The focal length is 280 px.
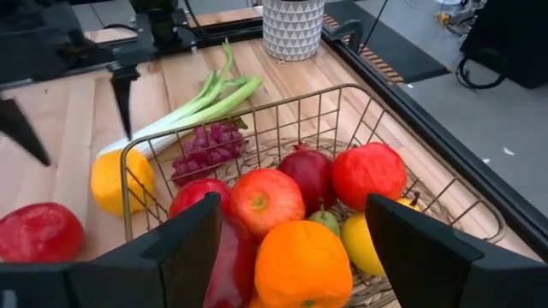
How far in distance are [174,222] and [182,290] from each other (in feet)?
0.061

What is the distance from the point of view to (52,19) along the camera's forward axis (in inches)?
7.95

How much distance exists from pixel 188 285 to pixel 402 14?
131.49 inches

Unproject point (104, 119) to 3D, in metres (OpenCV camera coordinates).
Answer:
(-0.297, -0.066, 0.490)

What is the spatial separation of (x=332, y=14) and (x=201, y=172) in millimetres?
2857

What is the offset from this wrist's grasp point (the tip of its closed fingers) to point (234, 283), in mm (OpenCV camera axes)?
(-37, 71, 86)

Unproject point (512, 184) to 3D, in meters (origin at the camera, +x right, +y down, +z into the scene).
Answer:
(1.251, 0.146, 1.429)

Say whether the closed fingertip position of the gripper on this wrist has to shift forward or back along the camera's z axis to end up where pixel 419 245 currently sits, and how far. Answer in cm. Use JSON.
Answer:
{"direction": "back", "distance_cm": 3.4}

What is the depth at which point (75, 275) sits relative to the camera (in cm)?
3.6

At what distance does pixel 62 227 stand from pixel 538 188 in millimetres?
1941

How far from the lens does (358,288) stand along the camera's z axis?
30.3 centimetres

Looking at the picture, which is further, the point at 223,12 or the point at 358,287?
the point at 223,12

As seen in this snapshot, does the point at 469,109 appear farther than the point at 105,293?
Yes

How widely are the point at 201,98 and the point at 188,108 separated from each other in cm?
3.3

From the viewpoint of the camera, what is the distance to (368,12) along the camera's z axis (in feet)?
9.141

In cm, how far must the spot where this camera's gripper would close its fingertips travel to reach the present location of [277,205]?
14.3

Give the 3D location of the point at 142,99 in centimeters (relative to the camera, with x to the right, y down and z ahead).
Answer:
(-24.6, -10.8, 52.6)

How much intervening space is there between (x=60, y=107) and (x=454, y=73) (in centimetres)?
244.8

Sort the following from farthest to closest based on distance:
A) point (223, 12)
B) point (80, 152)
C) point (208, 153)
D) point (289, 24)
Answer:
1. point (223, 12)
2. point (289, 24)
3. point (80, 152)
4. point (208, 153)

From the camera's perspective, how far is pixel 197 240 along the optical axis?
78mm

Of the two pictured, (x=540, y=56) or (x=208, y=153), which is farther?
(x=540, y=56)

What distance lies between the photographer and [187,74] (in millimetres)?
579

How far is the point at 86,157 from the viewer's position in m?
0.432

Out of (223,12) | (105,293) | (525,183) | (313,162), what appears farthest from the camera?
(525,183)

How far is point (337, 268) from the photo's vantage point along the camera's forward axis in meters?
0.188

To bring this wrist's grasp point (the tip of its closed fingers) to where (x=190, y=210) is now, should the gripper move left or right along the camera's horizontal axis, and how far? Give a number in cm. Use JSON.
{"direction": "left", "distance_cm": 3.6}

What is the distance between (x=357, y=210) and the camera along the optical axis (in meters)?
0.292
